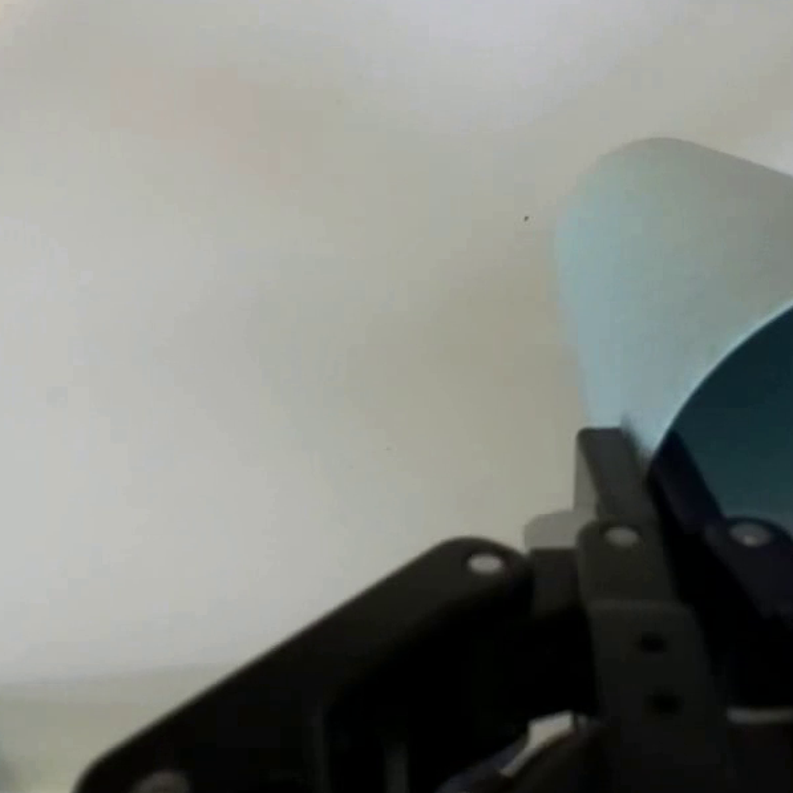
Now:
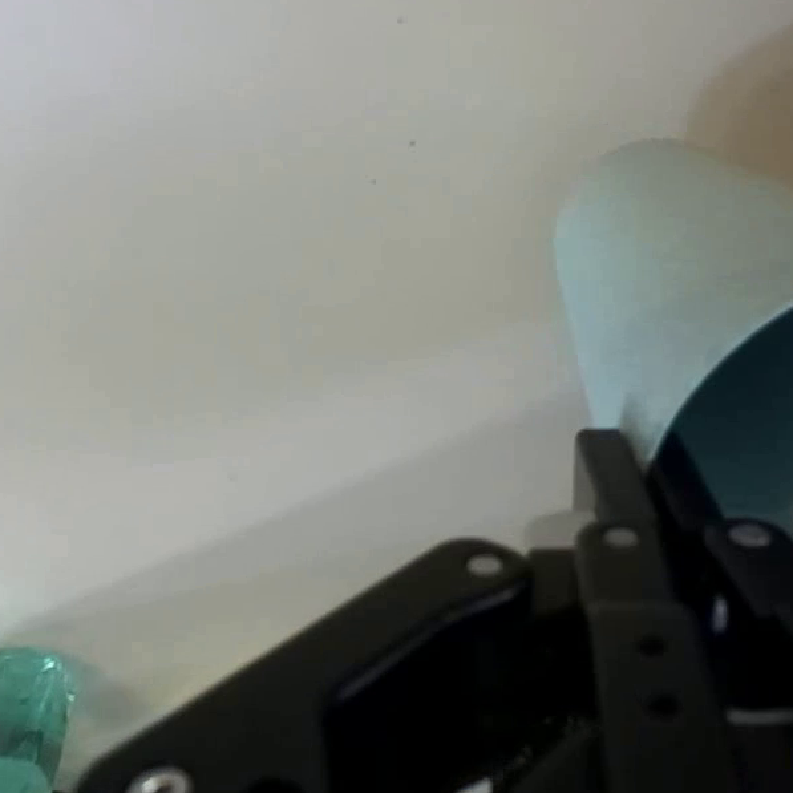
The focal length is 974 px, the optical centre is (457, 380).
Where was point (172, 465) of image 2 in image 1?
[125, 602]
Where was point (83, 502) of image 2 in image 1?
[46, 609]
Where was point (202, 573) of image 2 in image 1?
[111, 688]
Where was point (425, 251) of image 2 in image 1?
[368, 512]
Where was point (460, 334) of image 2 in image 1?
[372, 574]
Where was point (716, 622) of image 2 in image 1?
on the gripper
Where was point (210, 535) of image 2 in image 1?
[130, 662]
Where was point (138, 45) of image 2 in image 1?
[230, 331]
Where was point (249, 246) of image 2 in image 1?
[248, 472]
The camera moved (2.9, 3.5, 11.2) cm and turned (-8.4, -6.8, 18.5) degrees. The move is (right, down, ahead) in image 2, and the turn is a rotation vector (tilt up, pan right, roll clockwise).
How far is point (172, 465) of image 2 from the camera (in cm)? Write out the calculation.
Match in image 1: (125, 602)
Lens distortion: small
Corrected for the turn = (125, 602) rotated by (8.4, 6.8, -18.5) degrees = (315, 524)
Shift in x = 315 - 172 = 143 px
Pixels from centre = 315 - 457 = -142 px
Depth = (focal length * move right - pixels from centre * move ahead) / shift = (974 * 2.9 - (-142) * 11.2) / 143 = (2824.6 - (-1590.4)) / 143 = 4415 / 143 = 30.9 cm
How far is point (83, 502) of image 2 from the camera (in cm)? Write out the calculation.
Match in image 1: (46, 609)
Lens distortion: small
Corrected for the turn = (46, 609) rotated by (8.4, 6.8, -18.5) degrees = (249, 551)
Shift in x = 249 - 83 = 166 px
Pixels from centre = 249 - 457 = -208 px
Depth = (focal length * move right - pixels from centre * move ahead) / shift = (974 * 2.9 - (-208) * 11.2) / 166 = (2824.6 - (-2329.6)) / 166 = 5154.2 / 166 = 31.0 cm
